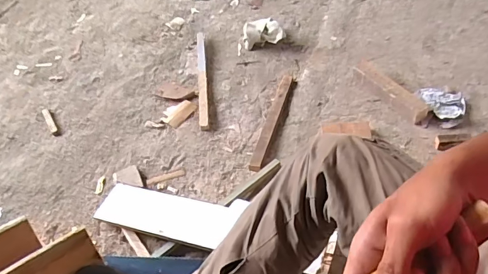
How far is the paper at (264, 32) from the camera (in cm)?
132.7
